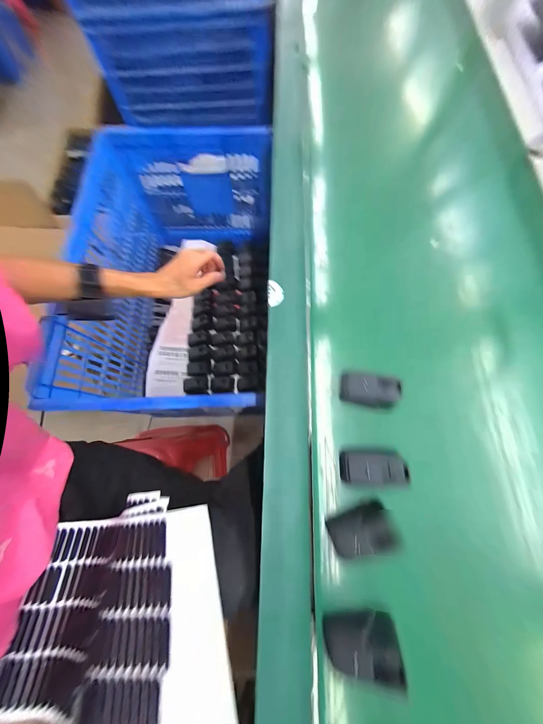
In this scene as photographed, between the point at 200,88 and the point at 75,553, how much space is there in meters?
1.35

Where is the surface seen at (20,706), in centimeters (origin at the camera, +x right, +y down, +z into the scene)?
(-26.1, 35.8, 24.3)

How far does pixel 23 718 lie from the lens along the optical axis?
0.780 feet

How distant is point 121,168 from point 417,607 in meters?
2.09

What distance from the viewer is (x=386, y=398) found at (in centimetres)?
26.6

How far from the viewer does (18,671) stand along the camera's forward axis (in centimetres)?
26.2

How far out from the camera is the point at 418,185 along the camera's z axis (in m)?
1.08

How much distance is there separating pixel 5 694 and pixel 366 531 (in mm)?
422

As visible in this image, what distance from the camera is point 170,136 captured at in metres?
0.57

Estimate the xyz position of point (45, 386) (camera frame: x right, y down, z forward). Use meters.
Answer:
(-0.395, 0.043, 0.409)

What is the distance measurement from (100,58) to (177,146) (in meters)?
0.65

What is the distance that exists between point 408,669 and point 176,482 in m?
1.29

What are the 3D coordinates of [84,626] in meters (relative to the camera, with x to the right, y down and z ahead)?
(-0.221, 0.313, 0.277)

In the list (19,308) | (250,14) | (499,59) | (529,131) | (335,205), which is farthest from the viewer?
(335,205)

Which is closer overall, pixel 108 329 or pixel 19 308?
pixel 19 308

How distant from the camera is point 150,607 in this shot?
23.3 centimetres

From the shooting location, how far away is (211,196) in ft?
2.42

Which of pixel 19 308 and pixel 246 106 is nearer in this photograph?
pixel 19 308

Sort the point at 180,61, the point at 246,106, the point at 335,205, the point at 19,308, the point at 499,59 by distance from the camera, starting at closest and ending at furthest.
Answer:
the point at 19,308, the point at 499,59, the point at 180,61, the point at 246,106, the point at 335,205

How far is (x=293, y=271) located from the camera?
639mm

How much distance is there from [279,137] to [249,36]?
496 mm

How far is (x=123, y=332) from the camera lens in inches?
24.50
